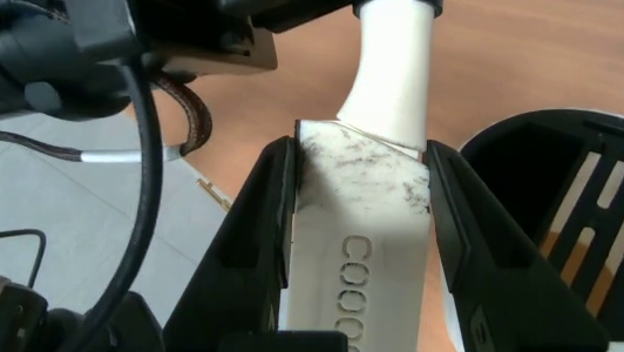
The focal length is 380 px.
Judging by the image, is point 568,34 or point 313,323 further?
point 568,34

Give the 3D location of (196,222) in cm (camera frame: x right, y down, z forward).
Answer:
(-39.2, 15.7, 132.3)

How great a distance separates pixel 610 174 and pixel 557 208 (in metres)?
0.035

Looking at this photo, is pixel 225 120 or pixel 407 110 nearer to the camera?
pixel 407 110

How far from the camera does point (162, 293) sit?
1.347 m

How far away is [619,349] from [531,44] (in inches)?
18.32

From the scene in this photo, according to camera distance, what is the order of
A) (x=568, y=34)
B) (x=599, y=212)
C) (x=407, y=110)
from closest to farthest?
(x=407, y=110) < (x=599, y=212) < (x=568, y=34)

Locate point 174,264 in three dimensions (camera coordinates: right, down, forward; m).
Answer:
(-0.470, 0.302, 1.336)

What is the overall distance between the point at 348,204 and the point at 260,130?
19.15 inches

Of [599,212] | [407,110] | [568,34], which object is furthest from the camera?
[568,34]

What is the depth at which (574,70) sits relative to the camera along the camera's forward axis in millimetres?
460

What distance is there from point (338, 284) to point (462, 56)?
1.666 ft

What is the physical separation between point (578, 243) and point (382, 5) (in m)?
0.166

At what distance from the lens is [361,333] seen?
127mm

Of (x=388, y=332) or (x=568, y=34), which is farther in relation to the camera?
(x=568, y=34)

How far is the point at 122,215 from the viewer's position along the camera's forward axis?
1.224 m

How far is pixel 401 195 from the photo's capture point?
0.396 feet

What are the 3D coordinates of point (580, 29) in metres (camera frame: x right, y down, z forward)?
(0.368, -0.201, 0.492)

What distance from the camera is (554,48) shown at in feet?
1.610

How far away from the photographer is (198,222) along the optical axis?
1330mm

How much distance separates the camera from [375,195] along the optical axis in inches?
4.77

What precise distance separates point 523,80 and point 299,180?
0.470m

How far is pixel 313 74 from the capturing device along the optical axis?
2.065 feet
